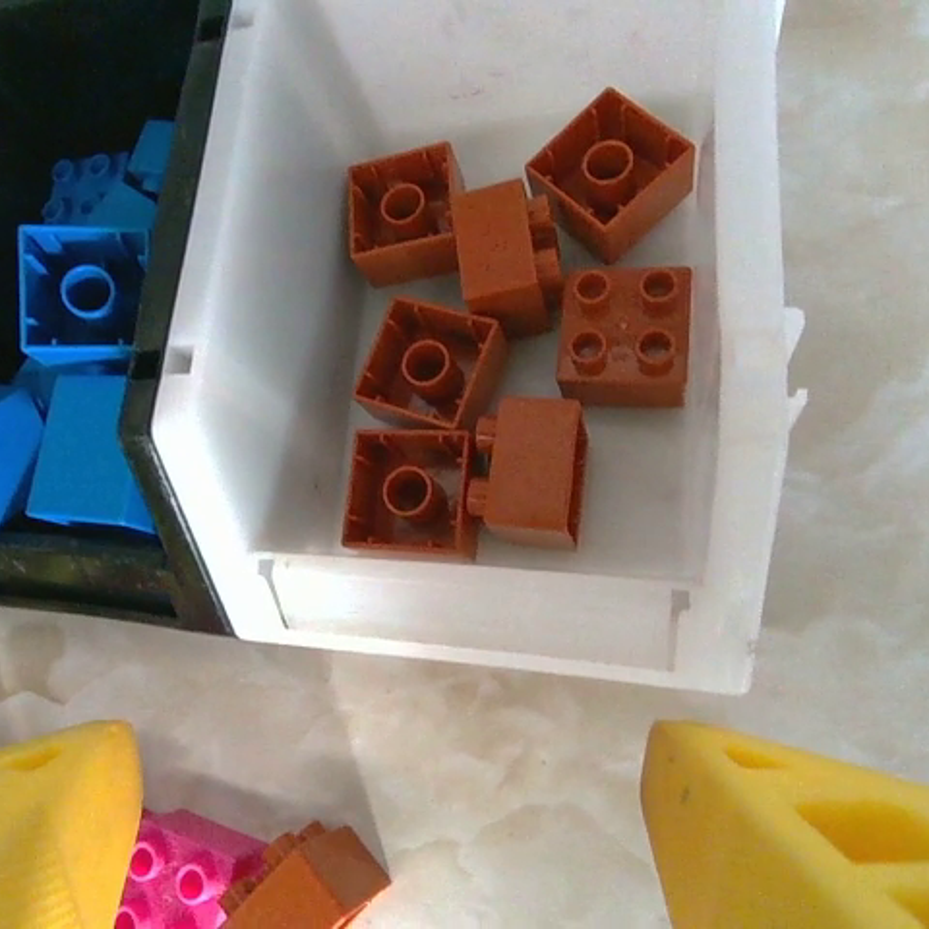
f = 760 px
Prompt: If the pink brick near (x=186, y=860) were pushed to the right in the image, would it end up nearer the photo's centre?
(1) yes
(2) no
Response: (1) yes

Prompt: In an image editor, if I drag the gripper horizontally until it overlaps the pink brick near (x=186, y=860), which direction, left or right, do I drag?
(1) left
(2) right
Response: (1) left

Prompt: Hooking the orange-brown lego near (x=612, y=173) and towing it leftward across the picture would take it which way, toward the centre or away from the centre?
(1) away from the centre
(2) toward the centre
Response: (2) toward the centre

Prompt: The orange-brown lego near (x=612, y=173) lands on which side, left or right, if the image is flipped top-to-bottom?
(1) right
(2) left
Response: (1) right

